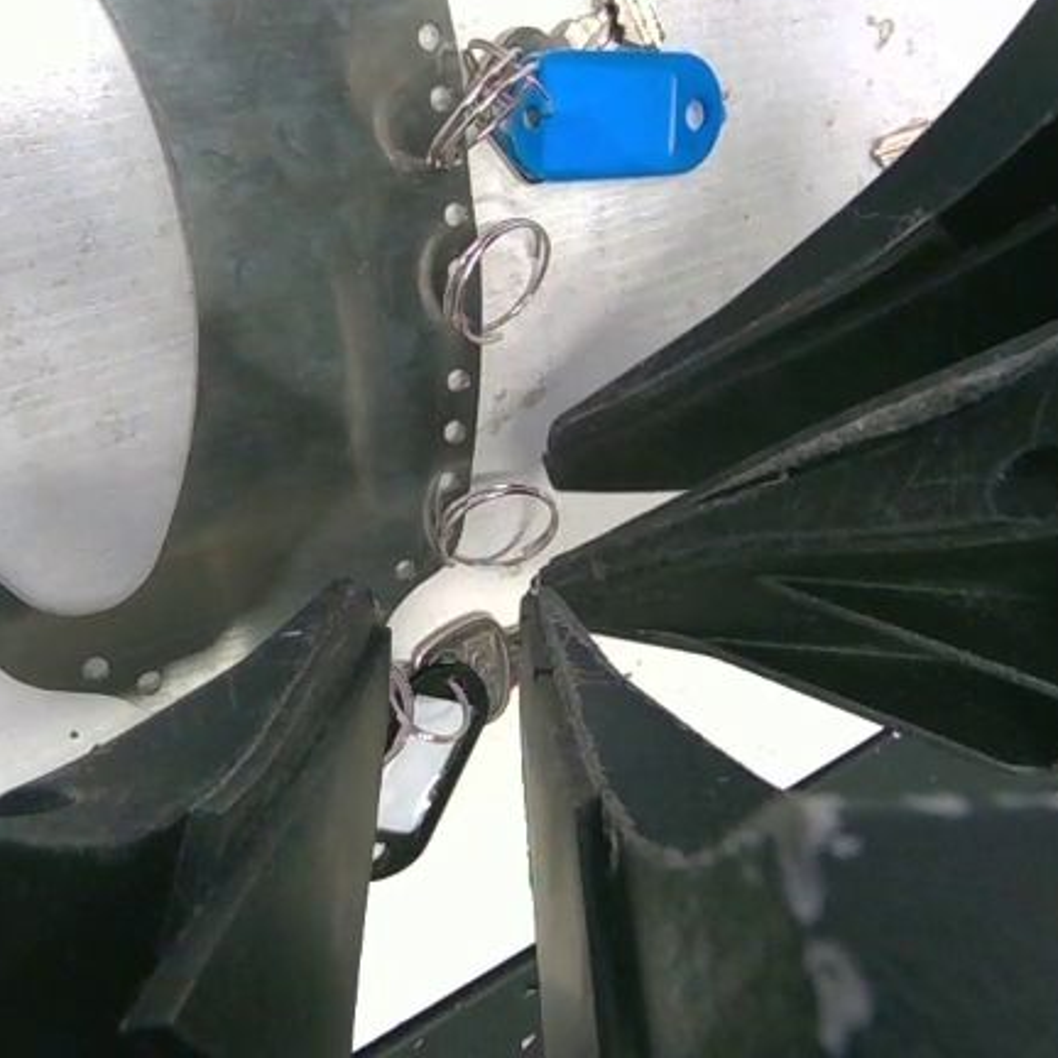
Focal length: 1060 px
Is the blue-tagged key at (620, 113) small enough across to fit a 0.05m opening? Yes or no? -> Yes.
